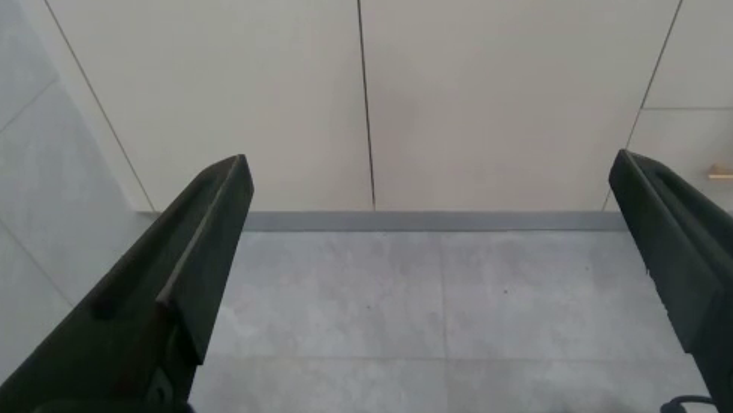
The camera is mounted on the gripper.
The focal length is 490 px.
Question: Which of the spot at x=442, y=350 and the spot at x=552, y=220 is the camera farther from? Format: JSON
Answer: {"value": "spot at x=552, y=220"}

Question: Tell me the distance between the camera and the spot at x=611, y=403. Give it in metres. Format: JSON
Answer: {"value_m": 0.75}

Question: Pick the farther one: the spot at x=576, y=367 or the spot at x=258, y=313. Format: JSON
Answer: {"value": "spot at x=258, y=313"}

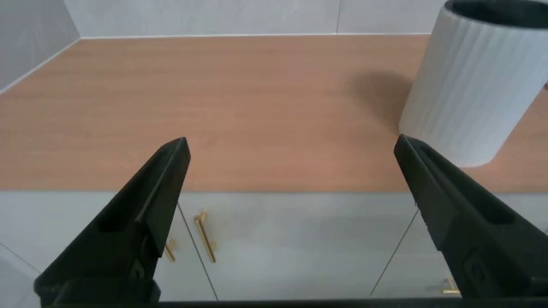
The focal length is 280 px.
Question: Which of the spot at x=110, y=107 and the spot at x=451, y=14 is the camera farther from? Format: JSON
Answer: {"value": "spot at x=110, y=107"}

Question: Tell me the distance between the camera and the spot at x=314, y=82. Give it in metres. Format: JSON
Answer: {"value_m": 0.63}

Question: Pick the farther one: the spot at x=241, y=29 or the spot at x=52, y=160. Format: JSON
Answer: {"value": "spot at x=241, y=29"}

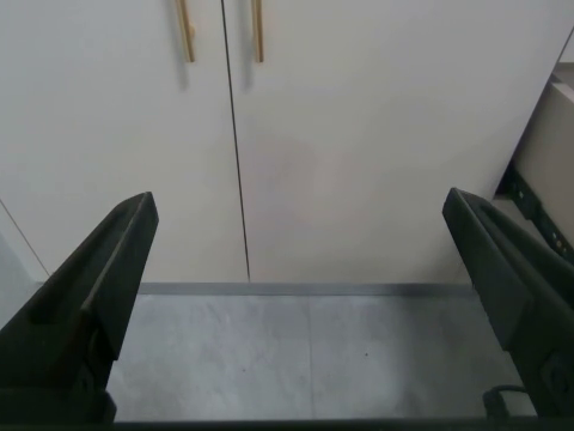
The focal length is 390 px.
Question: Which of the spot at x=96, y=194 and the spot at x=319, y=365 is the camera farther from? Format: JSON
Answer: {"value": "spot at x=319, y=365"}

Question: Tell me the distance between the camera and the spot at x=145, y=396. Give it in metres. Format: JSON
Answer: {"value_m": 0.75}

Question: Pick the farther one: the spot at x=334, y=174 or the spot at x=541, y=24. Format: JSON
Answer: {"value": "spot at x=334, y=174"}

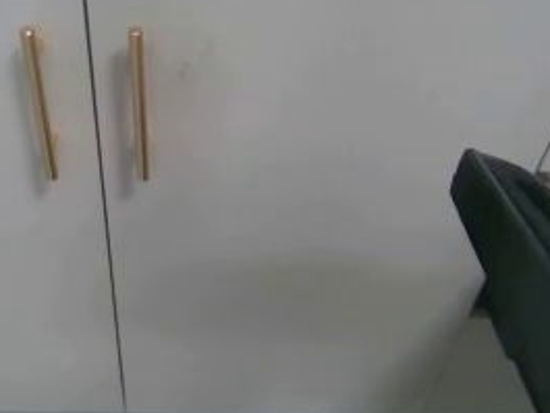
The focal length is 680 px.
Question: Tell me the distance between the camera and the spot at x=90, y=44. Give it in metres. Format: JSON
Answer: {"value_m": 0.52}

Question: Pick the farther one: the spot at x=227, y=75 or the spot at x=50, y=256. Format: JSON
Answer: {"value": "spot at x=50, y=256"}

